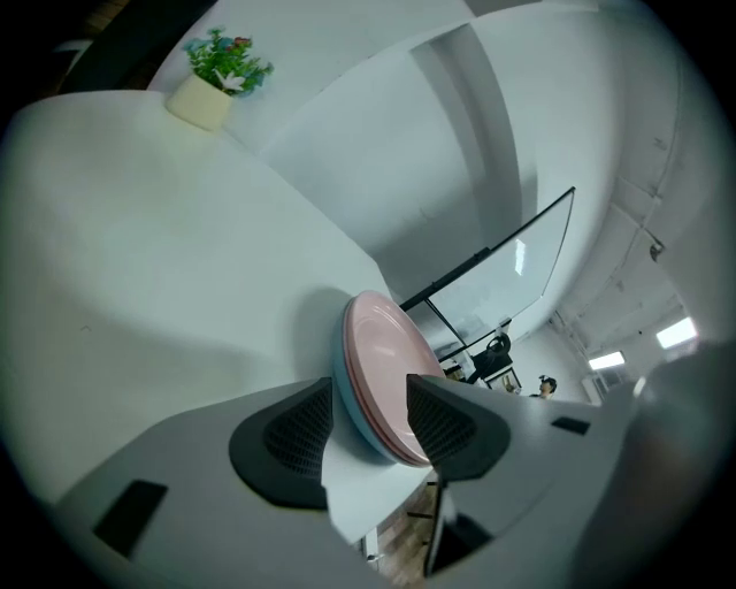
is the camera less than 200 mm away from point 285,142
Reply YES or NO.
NO
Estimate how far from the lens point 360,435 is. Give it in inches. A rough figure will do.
It's about 6 in away.
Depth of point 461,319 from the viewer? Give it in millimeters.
Maybe 978 mm.
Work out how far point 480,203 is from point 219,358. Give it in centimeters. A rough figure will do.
108 cm
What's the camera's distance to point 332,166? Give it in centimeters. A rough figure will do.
The depth is 52 cm.
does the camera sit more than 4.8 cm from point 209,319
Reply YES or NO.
YES
